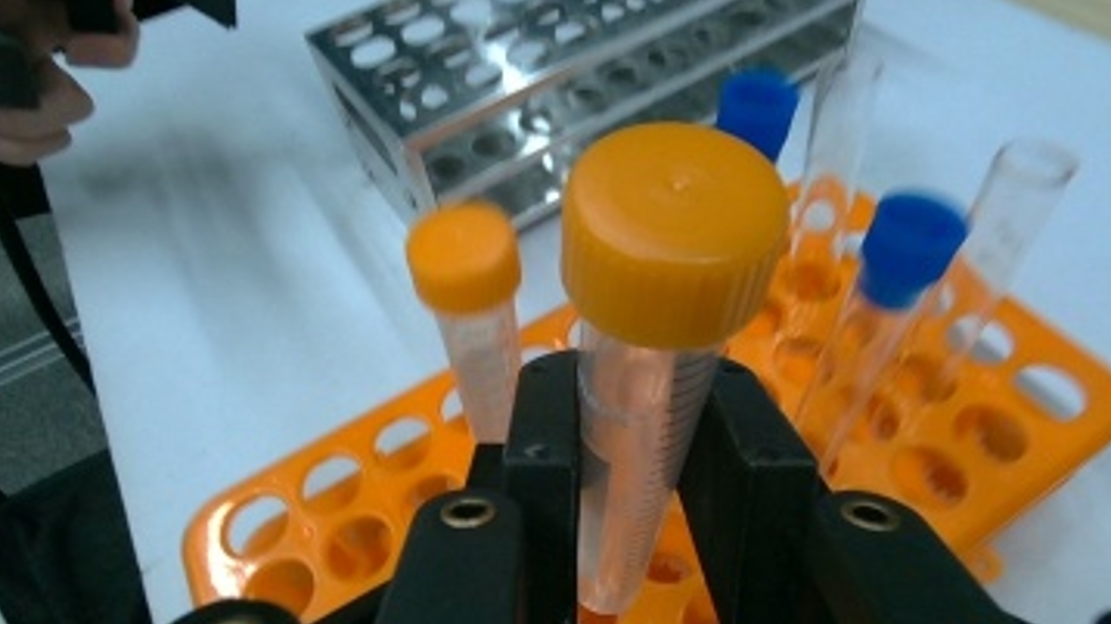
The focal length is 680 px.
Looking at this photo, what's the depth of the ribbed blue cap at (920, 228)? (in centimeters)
11.8cm.
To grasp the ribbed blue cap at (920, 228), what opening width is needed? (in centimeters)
1.4cm.
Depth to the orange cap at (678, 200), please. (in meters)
0.056m.
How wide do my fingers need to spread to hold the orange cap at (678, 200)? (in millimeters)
19mm.
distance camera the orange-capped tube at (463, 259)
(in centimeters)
12.0cm.
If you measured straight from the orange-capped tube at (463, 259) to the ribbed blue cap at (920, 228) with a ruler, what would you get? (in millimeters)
81mm.
